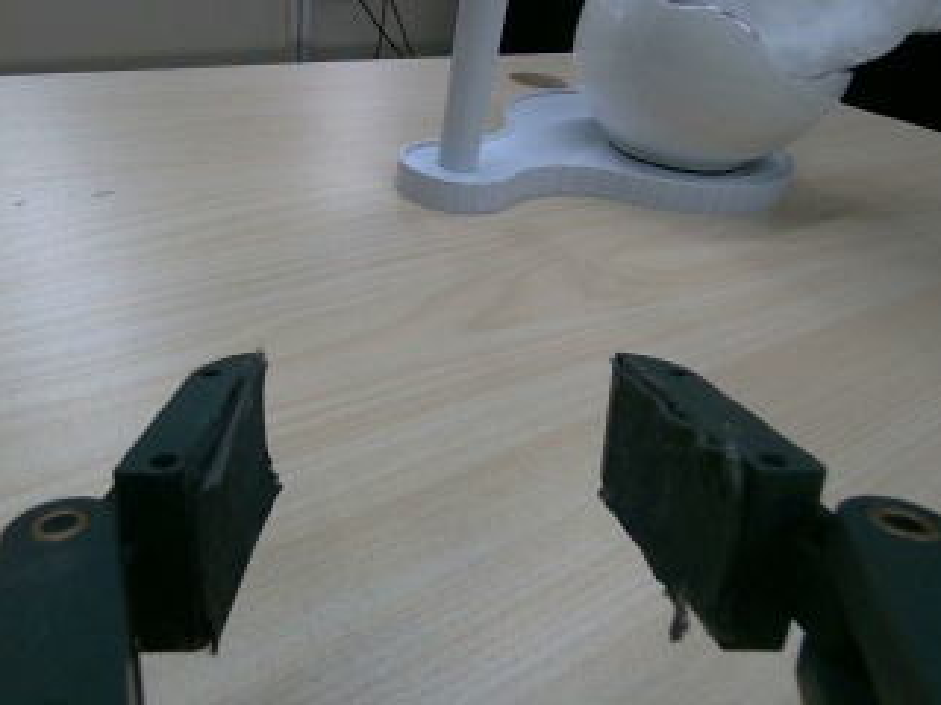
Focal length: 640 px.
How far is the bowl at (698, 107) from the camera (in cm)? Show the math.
Physical size ≈ 12.2 cm
Opposite edges: (578, 71), (834, 107)
Size in the image = √((834 - 578)² + (107 - 71)²) = 259 px
Distance = focal length · physical size / size in the image = 640 · 12.2 / 259 = 30.1 cm
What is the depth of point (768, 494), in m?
0.069
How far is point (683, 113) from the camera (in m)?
0.301
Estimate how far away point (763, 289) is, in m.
0.270
